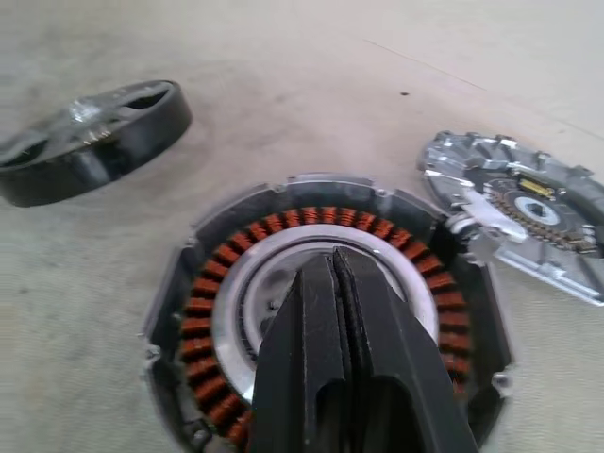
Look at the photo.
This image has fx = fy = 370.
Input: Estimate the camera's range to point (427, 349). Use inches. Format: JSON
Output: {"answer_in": 2.4}
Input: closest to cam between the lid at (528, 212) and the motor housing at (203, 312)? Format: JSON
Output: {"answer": "motor housing"}
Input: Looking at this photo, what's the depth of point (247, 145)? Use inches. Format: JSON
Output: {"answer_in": 7.3}
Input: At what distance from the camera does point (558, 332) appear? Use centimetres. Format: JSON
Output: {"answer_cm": 12.0}
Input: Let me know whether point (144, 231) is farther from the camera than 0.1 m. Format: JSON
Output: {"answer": true}
